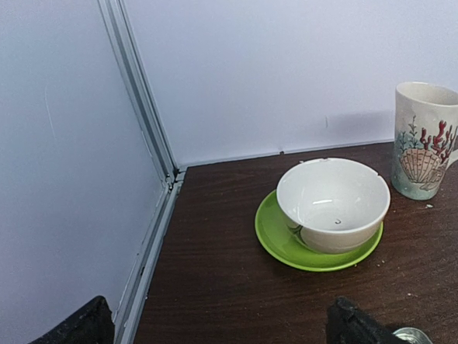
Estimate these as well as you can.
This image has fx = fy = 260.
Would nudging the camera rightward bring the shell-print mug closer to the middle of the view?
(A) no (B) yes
(B)
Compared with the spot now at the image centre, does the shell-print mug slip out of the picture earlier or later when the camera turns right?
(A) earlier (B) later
(B)
